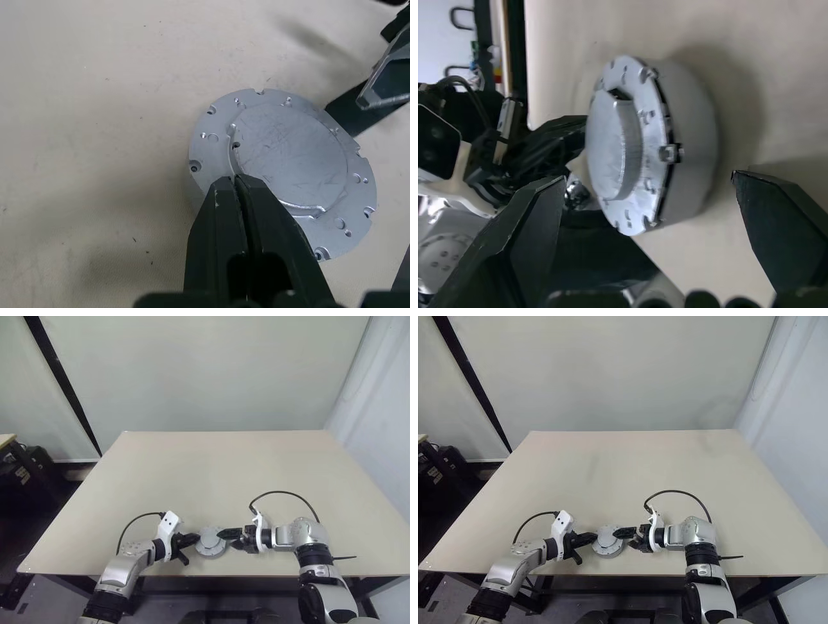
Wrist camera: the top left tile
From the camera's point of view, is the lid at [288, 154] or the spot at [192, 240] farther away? lid at [288, 154]
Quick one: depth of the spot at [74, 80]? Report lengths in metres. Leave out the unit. 0.148
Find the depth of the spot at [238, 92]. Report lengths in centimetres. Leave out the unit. 13.9
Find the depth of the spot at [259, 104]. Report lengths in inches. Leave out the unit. 5.2
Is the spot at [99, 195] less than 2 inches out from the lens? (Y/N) N.
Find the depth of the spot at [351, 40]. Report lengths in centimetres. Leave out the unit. 25.2
